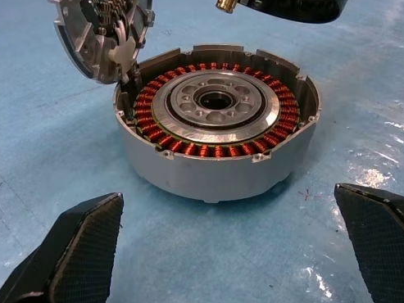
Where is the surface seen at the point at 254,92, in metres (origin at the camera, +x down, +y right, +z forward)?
(-0.027, 0.024, 0.151)

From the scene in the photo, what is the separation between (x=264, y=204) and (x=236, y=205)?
0.01 metres

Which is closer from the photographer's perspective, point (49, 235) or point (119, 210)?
point (49, 235)

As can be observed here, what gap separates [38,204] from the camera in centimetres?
13.6

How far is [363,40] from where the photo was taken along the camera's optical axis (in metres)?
0.26

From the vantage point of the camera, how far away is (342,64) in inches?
9.03

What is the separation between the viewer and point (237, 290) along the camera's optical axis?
0.361 feet

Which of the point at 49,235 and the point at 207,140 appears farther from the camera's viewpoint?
the point at 207,140

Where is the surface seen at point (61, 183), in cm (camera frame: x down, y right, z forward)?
(1.5, -6.4, 14.4)

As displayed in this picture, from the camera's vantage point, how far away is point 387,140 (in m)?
0.17

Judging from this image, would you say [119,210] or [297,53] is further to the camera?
[297,53]

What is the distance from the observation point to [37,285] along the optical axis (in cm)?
6.0

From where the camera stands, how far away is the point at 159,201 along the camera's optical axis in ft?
0.44

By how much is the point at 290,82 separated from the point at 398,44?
0.15 meters

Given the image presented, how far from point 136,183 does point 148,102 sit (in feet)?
0.12

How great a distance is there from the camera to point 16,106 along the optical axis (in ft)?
0.61

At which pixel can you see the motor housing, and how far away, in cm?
(214,121), 13.7 cm

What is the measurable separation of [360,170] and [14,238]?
0.15 m
